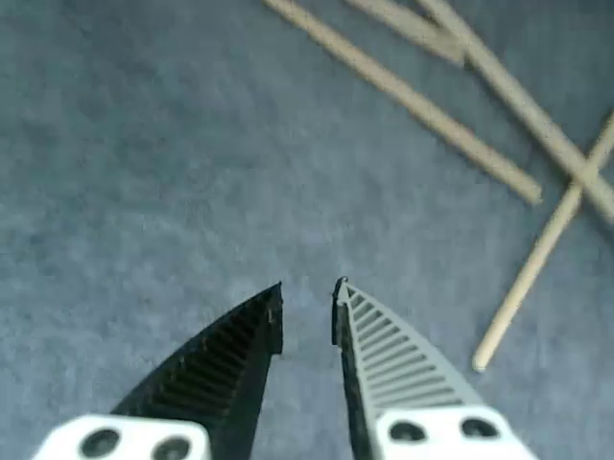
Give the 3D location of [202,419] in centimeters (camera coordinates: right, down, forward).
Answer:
(-1.9, 3.5, 8.0)

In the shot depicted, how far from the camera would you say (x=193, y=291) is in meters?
0.193

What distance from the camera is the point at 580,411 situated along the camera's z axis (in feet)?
0.544

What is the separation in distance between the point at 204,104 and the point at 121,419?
15.4 cm

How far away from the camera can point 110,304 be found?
19.8 centimetres

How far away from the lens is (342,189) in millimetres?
186

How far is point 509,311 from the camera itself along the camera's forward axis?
0.172 metres

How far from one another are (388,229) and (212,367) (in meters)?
0.107

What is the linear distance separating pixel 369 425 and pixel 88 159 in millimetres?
185

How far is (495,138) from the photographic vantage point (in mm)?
178

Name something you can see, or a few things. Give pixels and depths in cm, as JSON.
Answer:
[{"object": "loose sticks", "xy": [413, 96], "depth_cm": 18.5}]

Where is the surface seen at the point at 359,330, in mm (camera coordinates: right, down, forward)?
(13, 24, 105)

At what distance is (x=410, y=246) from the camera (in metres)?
0.179

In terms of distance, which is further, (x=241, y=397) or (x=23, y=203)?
(x=23, y=203)

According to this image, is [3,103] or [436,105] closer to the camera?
[436,105]

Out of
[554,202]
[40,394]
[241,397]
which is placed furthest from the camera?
[40,394]

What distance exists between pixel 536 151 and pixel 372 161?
65 mm

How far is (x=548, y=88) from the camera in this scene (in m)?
0.177
